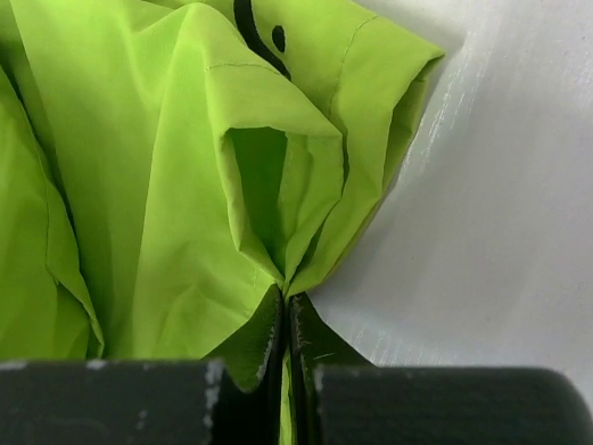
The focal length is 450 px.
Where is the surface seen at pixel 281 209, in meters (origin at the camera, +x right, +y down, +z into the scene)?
(-0.004, -0.003, 0.133)

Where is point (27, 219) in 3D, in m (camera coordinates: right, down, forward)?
(-0.107, -0.001, 0.173)

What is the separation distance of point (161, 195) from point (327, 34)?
3.00 inches

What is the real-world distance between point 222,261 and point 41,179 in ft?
0.293

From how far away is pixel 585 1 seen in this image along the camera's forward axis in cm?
9.6

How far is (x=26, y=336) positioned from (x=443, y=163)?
16.7 centimetres

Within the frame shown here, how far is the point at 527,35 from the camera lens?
103mm

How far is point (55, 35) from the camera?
16.7cm

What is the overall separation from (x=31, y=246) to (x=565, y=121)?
0.185 m

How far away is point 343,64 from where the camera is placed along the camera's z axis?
12.5 centimetres

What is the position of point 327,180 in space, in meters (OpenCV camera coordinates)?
(0.009, -0.011, 0.128)

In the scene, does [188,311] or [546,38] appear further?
[188,311]

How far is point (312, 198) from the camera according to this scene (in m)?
0.130

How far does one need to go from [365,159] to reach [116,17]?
0.329 feet

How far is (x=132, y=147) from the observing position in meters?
0.168

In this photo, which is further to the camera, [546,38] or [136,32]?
[136,32]

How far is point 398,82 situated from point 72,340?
6.65 inches

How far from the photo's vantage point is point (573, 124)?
0.324 feet

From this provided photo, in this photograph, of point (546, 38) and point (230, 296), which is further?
point (230, 296)

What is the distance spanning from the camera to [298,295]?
129mm

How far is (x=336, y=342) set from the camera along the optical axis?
0.092 meters
